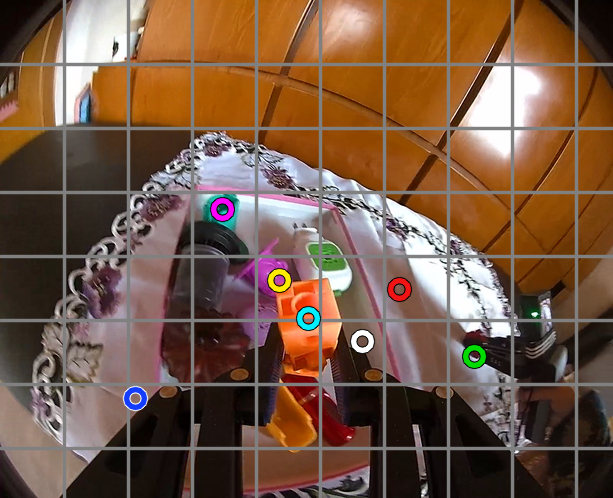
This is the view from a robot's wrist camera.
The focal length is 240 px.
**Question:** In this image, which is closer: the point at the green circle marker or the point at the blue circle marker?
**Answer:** The point at the blue circle marker

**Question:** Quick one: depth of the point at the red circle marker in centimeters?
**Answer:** 31.2cm

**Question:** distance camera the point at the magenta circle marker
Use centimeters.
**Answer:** 21.2cm

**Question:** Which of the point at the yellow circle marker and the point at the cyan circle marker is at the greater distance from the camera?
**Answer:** The point at the yellow circle marker

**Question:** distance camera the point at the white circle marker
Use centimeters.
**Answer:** 22.6cm

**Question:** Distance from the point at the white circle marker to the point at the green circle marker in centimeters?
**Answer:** 22.9cm

